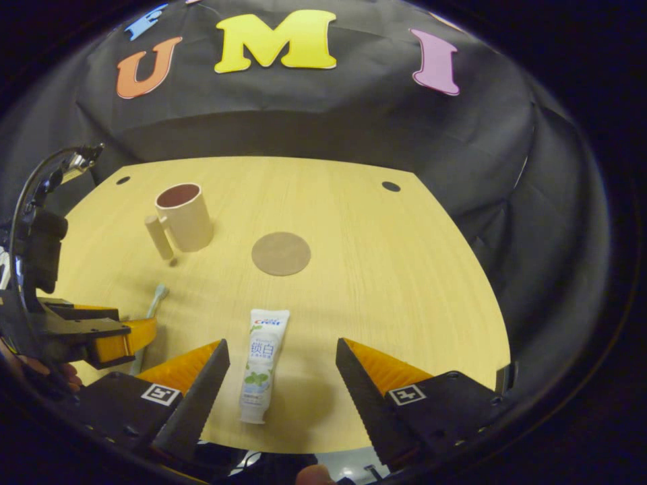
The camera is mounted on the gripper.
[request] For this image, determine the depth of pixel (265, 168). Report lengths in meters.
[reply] ~0.527 meters
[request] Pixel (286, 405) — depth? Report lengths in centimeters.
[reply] ~16.5 centimeters
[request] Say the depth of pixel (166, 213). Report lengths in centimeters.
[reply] ~23.3 centimeters
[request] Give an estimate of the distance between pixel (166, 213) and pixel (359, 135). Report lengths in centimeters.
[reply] ~54.9 centimeters
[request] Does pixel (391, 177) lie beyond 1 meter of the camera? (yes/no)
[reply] no
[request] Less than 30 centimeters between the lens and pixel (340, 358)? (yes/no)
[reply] yes
